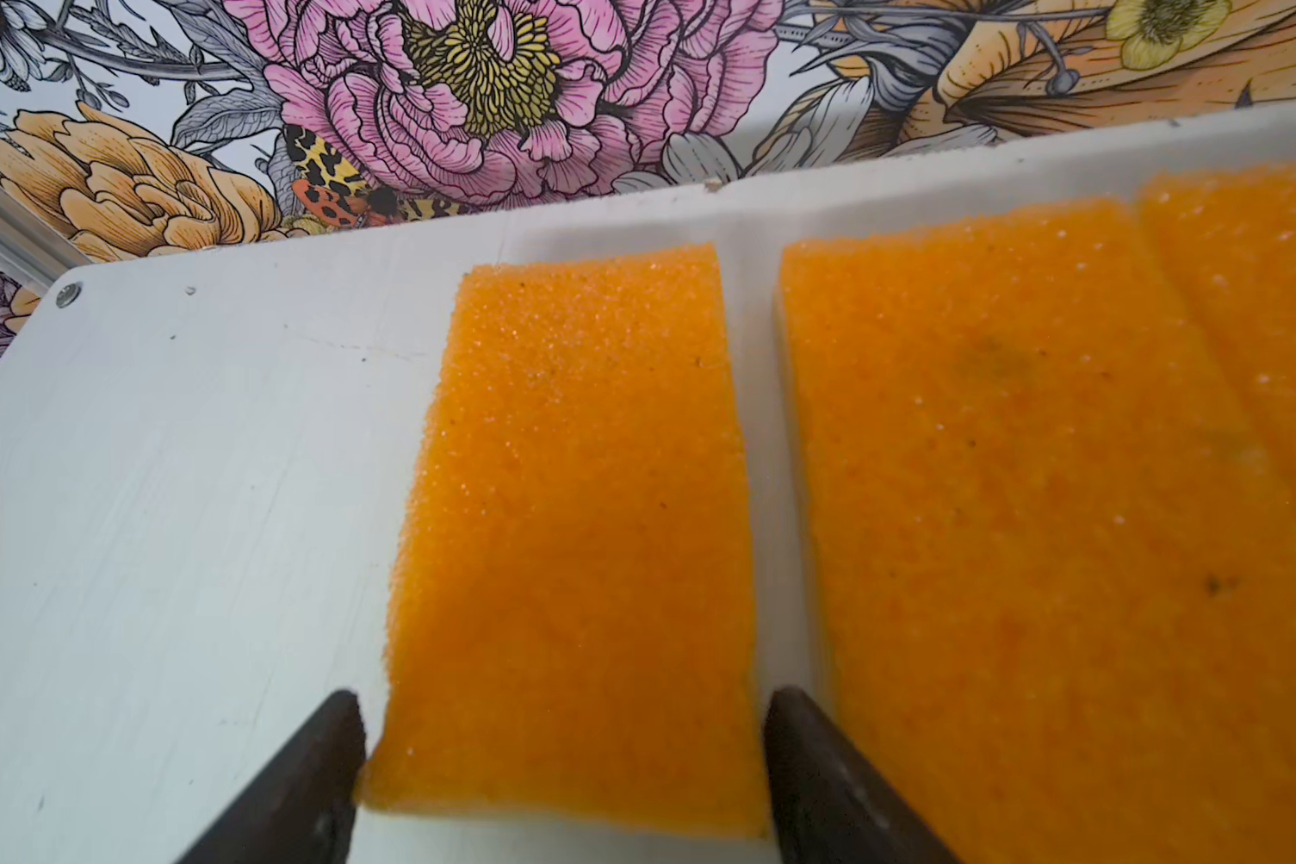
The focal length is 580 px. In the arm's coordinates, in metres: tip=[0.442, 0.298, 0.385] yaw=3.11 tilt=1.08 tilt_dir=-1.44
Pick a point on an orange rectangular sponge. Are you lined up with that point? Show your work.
Orange rectangular sponge: pixel (571, 593)
Going straight down, the gripper lands at: (560, 721)
Offset right in the picture ≈ 0.001 m
Offset up in the picture ≈ 0.020 m
Picture right, in the arm's axes = (cos(yaw), sin(yaw)) = (cos(3.11), sin(3.11)) = (-1.000, 0.032)
Picture up, in the arm's axes = (-sin(yaw), cos(yaw)) = (-0.032, -1.000)
Move = offset right * picture right + offset up * picture up = 0.001 * (-1.000, 0.032) + 0.020 * (-0.032, -1.000) = (-0.002, -0.020) m
Target = tip + move = (0.442, 0.298) + (-0.002, -0.020) = (0.440, 0.278) m
Distance to move = sqrt((-0.002)^2 + (-0.020)^2) = 0.02010 m
Lined up (within 0.02 m)? 0.02010 >= 0.02, so no
